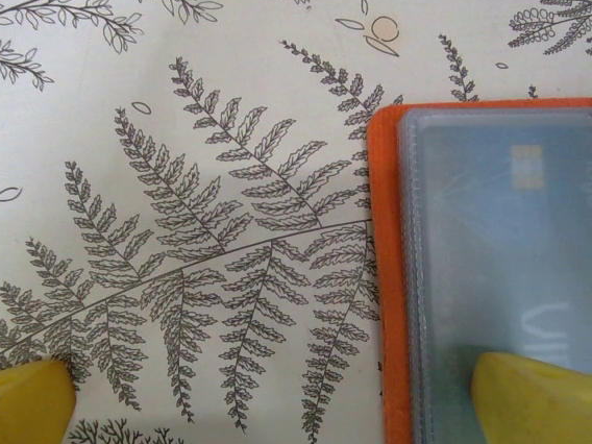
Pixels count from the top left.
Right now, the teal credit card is 7.2 cm from the gripper tips.
